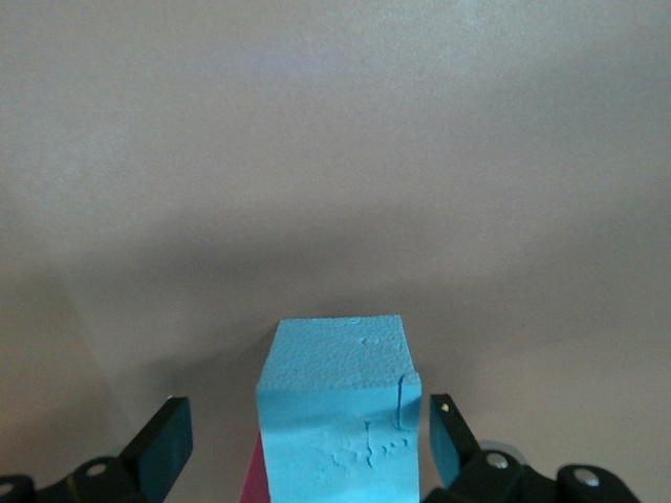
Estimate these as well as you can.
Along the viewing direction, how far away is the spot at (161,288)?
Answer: 7.7 in
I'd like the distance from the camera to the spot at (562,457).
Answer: 8.5 in
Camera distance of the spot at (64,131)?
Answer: 6.9 in
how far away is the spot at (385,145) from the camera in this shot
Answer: 6.9 in
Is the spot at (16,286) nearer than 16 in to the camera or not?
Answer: yes
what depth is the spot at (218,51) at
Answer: 6.5 in
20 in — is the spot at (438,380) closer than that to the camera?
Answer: yes
